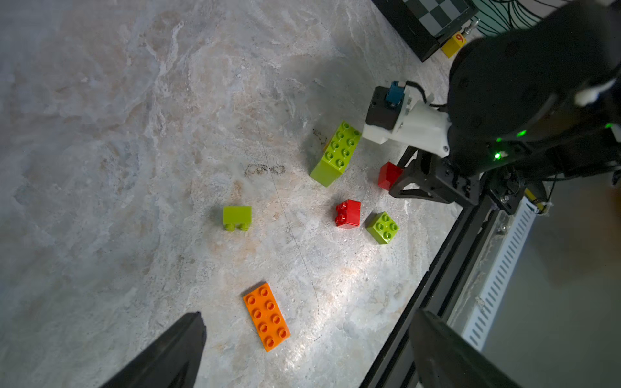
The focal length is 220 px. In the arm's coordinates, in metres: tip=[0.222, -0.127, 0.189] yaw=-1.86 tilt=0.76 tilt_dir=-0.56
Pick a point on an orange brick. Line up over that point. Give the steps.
Orange brick: pixel (259, 301)
Where the gripper would land: (268, 281)
Offset right in the picture ~ -0.011 m
Offset up in the picture ~ -0.020 m
Picture right, in the arm's axes = (cos(yaw), sin(yaw)) = (cos(-1.86), sin(-1.86)) = (-0.285, -0.958)
Picture up, in the arm's axes = (-sin(yaw), cos(yaw)) = (0.958, -0.285)
Move = offset right * picture right + offset up * picture up = -0.011 * (-0.285, -0.958) + (-0.020) * (0.958, -0.285) = (-0.016, 0.016) m
New position = tip + move = (0.222, -0.127) + (-0.016, 0.016) = (0.206, -0.111) m
Distance to move = sqrt((-0.016)**2 + 0.016**2) = 0.023 m
Lined up before moving (within 0.02 m)? 0.023 >= 0.02, so no
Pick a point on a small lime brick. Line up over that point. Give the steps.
Small lime brick: pixel (382, 228)
Where the gripper would land: (268, 281)
Offset right in the picture ~ 0.155 m
Offset up in the picture ~ 0.064 m
Picture right, in the arm's axes = (cos(yaw), sin(yaw)) = (cos(-1.86), sin(-1.86)) = (-0.285, -0.958)
Picture up, in the arm's axes = (-sin(yaw), cos(yaw)) = (0.958, -0.285)
Move = offset right * picture right + offset up * picture up = 0.155 * (-0.285, -0.958) + 0.064 * (0.958, -0.285) = (0.017, -0.167) m
New position = tip + move = (0.222, -0.127) + (0.017, -0.167) = (0.239, -0.294) m
Distance to move = sqrt(0.017**2 + (-0.167)**2) = 0.168 m
Lined up before moving (within 0.02 m)? 0.168 >= 0.02, so no
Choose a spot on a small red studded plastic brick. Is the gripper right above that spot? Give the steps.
Small red studded plastic brick: pixel (348, 210)
Where the gripper would land: (268, 281)
Offset right in the picture ~ 0.099 m
Offset up in the picture ~ 0.083 m
Picture right, in the arm's axes = (cos(yaw), sin(yaw)) = (cos(-1.86), sin(-1.86)) = (-0.285, -0.958)
Picture up, in the arm's axes = (-sin(yaw), cos(yaw)) = (0.958, -0.285)
Move = offset right * picture right + offset up * picture up = 0.099 * (-0.285, -0.958) + 0.083 * (0.958, -0.285) = (0.051, -0.118) m
New position = tip + move = (0.222, -0.127) + (0.051, -0.118) = (0.273, -0.245) m
Distance to move = sqrt(0.051**2 + (-0.118)**2) = 0.129 m
Lined up (within 0.02 m)? 0.129 >= 0.02, so no
